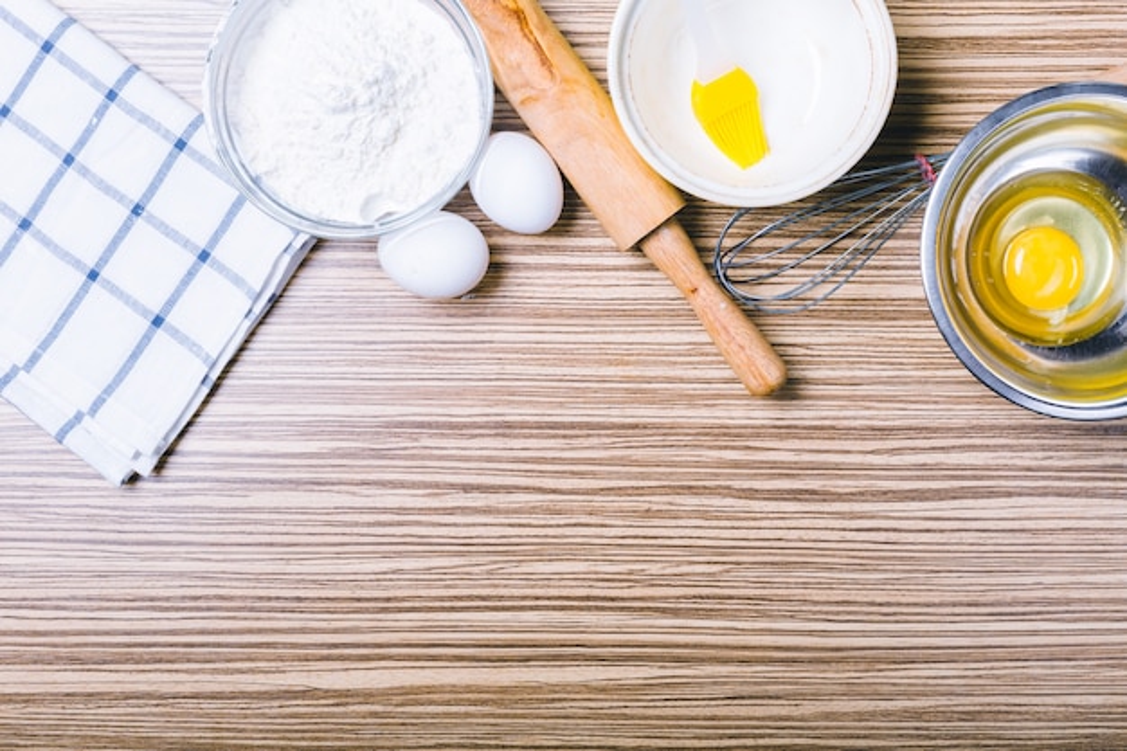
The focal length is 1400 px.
So how far away from us is the cracked raw egg at pixel (1048, 258) in this picture? [m] Reply in plain English.
Measured from the camera, the cracked raw egg at pixel (1048, 258) is 0.716 meters away.
If I'm looking through this camera, how far away is the white egg at pixel (436, 256)? [m] Reply in plain English.
From the viewpoint of this photo, the white egg at pixel (436, 256) is 0.694 meters away.
quick q: the spot at (420, 597) under 1.3 meters from the cam? Yes or no?
Yes
